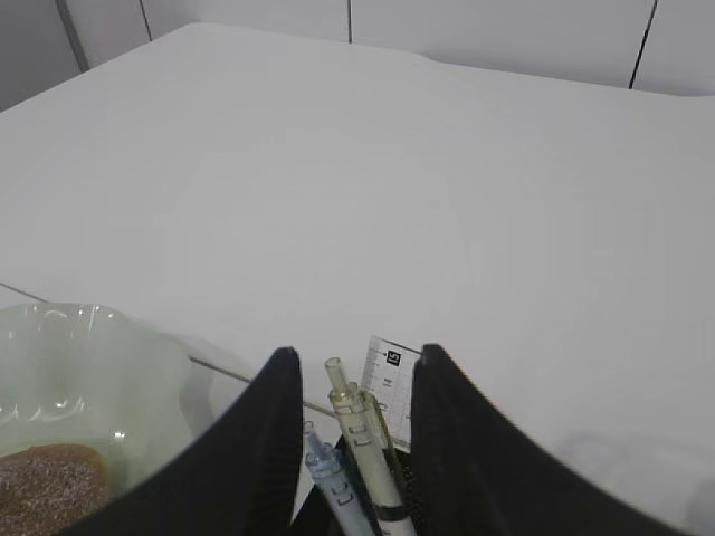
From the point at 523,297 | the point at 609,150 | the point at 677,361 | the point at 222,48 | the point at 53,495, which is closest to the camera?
the point at 53,495

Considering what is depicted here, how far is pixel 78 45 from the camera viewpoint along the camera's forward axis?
1.122 meters

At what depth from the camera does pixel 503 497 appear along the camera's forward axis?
66 millimetres

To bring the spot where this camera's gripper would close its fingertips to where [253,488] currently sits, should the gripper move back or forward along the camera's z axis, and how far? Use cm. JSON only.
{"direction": "back", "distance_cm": 5.2}

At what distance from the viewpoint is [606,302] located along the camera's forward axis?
408mm

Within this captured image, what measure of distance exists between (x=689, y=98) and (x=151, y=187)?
0.624 metres

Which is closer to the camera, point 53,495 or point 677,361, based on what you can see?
point 53,495

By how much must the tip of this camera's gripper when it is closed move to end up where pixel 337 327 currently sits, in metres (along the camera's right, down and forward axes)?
(-0.015, 0.034, 0.274)

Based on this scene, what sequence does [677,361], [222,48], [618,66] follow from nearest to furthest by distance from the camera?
[677,361] → [618,66] → [222,48]

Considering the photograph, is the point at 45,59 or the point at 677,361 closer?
the point at 677,361

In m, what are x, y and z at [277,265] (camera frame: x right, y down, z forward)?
(-0.067, 0.016, 0.450)

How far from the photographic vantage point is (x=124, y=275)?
1.466 ft

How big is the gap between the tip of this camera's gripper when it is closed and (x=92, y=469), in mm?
219

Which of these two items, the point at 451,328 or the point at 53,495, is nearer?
the point at 53,495

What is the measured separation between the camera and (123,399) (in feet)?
1.088

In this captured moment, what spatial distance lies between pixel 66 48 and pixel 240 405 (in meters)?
1.242

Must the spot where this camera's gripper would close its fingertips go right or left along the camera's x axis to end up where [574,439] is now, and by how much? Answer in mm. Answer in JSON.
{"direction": "right", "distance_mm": 127}

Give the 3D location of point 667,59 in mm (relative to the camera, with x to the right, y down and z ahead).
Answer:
(377, -228, 677)

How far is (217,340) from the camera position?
0.391 metres

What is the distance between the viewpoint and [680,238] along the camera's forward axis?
460mm

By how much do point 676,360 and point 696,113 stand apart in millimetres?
392

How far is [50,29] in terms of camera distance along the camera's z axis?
3.517ft

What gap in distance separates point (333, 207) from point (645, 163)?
0.316m

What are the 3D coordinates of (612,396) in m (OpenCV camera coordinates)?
(0.158, 0.094, 0.345)

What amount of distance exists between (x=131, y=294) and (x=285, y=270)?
0.393ft

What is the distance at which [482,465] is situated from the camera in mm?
74

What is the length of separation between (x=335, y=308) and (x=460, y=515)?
0.333 meters
